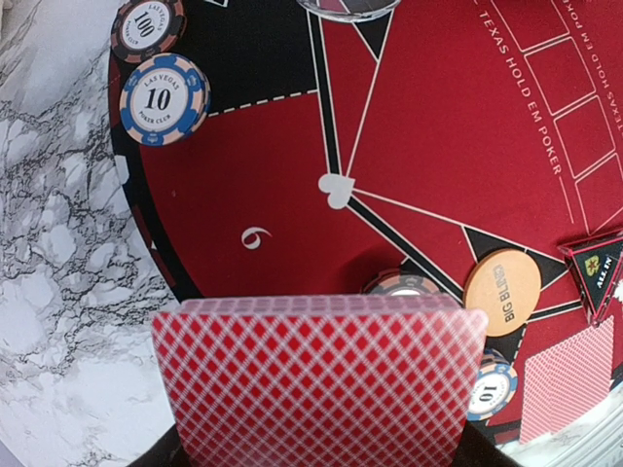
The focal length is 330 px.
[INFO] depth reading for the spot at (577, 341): 0.163 metres.
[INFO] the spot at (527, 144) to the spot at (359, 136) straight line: 0.088 metres.
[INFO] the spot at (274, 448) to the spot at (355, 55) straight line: 0.148 metres.
